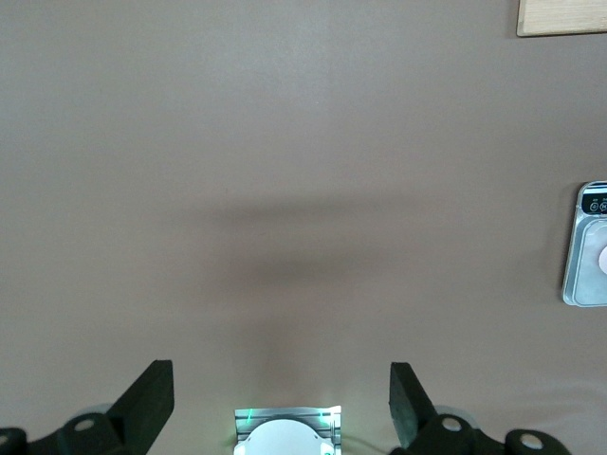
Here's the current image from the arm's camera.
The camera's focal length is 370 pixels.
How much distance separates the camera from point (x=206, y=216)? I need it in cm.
about 55.6 centimeters
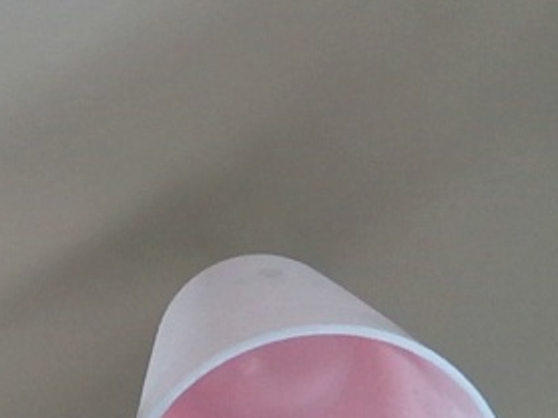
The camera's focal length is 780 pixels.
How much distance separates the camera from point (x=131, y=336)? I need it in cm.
about 38.0 centimeters
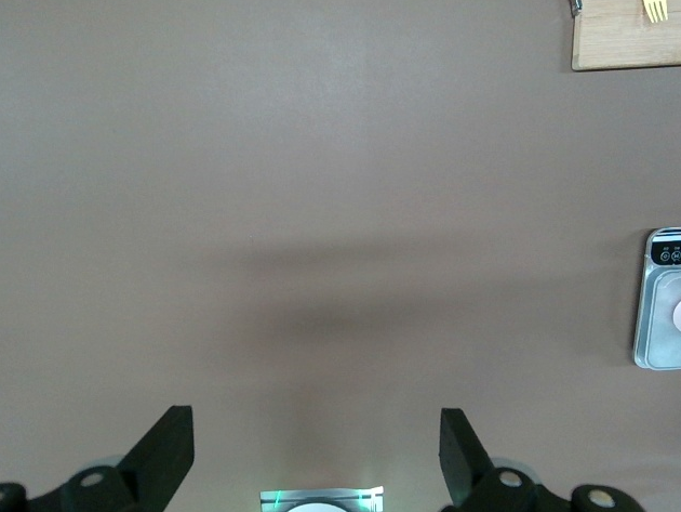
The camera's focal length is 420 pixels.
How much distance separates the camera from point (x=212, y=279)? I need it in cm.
about 56.7 centimeters
